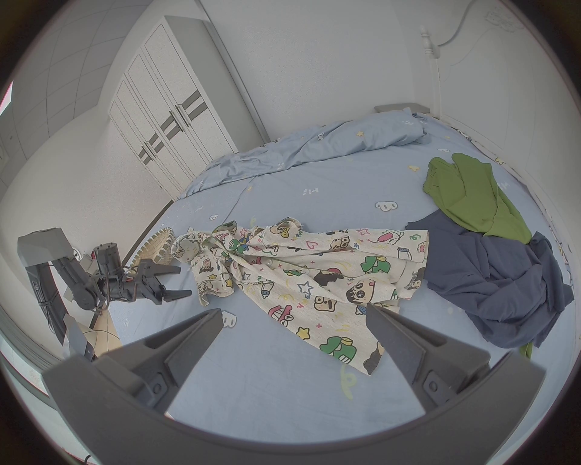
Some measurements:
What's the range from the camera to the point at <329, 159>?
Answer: 23 in.
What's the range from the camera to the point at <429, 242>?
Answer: 9 in.
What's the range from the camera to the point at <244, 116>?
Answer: 52 in.
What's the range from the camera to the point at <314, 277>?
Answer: 11 in.
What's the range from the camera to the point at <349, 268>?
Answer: 11 in.
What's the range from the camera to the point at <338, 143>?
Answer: 23 in.
